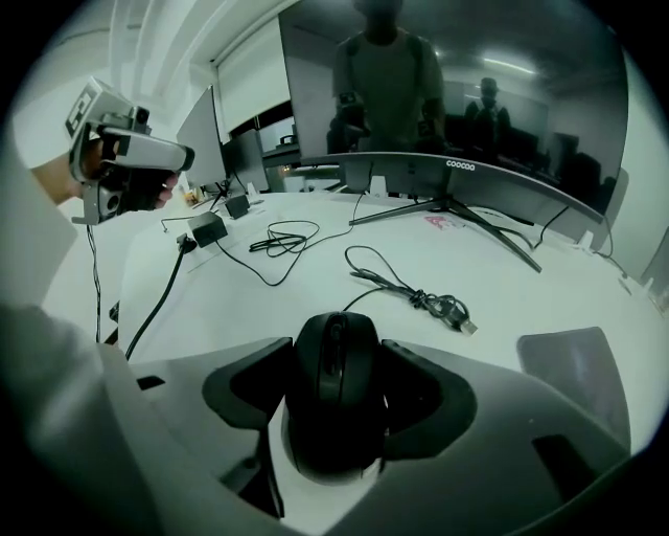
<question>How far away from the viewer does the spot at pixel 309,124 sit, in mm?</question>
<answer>257 mm.</answer>
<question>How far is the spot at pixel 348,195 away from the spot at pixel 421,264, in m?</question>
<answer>0.334 m.</answer>
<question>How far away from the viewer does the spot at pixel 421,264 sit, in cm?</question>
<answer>18.9 cm.</answer>
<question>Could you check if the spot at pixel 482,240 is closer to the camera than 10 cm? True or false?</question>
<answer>False.</answer>
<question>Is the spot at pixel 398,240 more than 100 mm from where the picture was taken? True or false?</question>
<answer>True.</answer>
